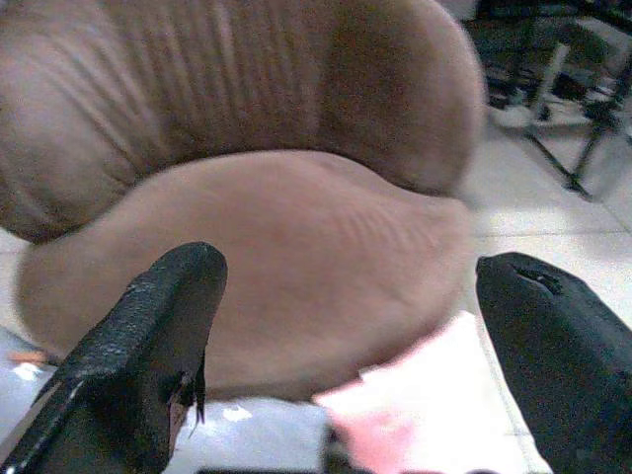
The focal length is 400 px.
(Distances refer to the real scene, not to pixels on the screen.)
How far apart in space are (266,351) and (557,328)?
0.474m

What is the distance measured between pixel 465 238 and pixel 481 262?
23.97 inches

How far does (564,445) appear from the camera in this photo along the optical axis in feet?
0.227

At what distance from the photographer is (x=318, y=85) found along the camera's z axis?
78.3cm

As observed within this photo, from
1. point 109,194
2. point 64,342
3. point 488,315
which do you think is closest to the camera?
point 488,315

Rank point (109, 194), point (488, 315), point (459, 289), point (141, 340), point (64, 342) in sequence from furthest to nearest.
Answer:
1. point (109, 194)
2. point (459, 289)
3. point (64, 342)
4. point (488, 315)
5. point (141, 340)

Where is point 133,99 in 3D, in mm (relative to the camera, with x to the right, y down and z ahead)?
(-343, -254, 739)

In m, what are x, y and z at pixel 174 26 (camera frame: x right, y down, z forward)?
(-0.265, -0.384, 0.730)

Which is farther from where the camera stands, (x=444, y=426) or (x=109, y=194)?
(x=109, y=194)

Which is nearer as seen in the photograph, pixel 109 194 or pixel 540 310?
pixel 540 310

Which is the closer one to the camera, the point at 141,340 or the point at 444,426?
the point at 141,340

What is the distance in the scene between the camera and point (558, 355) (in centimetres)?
7.0

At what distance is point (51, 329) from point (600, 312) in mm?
651

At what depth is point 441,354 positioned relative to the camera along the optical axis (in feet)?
1.951

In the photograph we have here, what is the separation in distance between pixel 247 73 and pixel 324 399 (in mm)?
601

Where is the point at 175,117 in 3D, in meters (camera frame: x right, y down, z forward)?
(-0.282, -0.234, 0.785)

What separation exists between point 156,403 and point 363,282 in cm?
50.9

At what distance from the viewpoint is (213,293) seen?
0.306 feet

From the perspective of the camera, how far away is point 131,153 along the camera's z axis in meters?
0.766

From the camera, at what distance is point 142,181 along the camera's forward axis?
0.802m

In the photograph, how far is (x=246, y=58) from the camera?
0.765 meters

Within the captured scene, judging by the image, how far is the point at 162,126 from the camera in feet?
2.574

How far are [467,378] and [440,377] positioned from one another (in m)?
0.051
